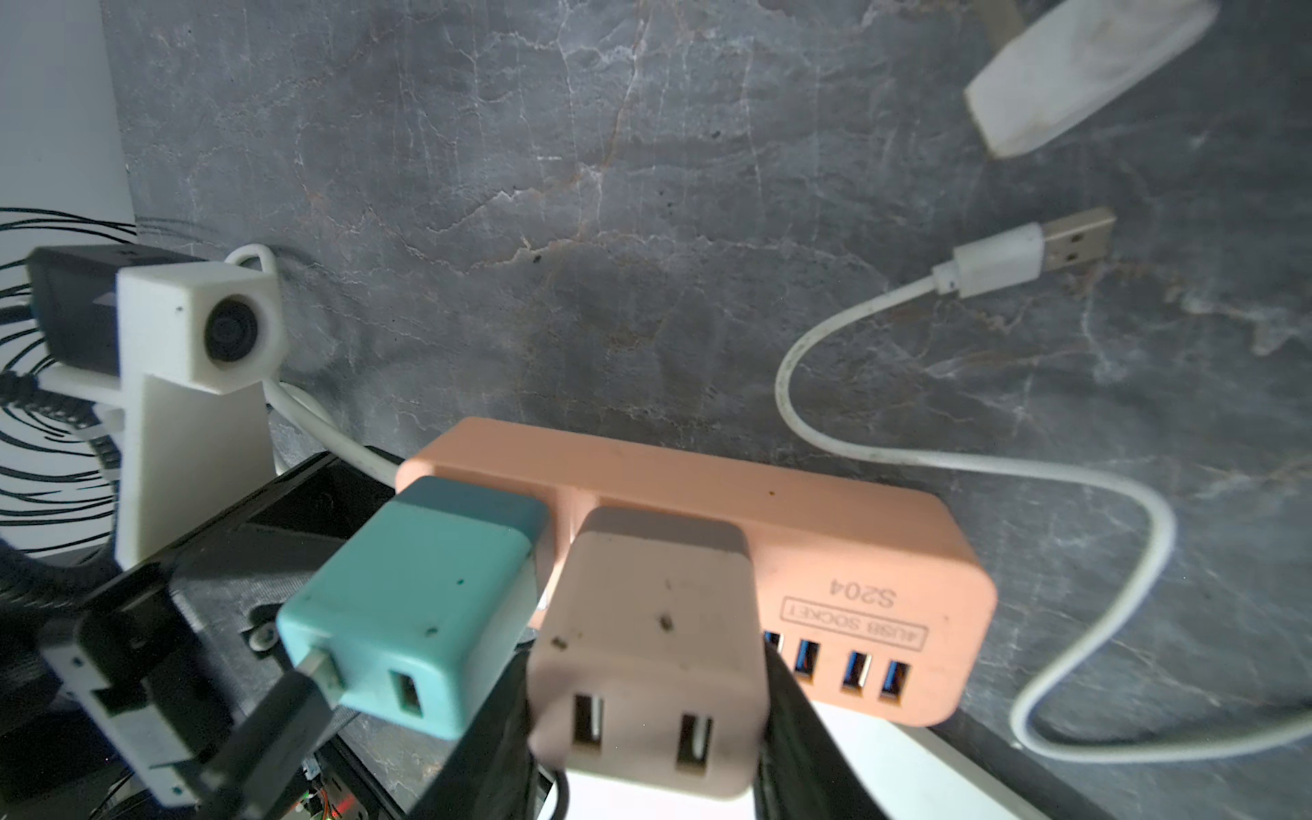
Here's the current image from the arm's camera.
How much is the width of the beige adapter at (649, 693)?
Answer:
The beige adapter at (649, 693): about 3.8 cm.
What's the as-the-crow-flies distance from the beige adapter at (649, 693) to the power strip at (877, 596)?
Answer:
Somewhere around 6.5 cm.
Which of the power strip at (877, 596) and the beige adapter at (649, 693) is at the greater distance from the camera?
Answer:
My answer is the power strip.
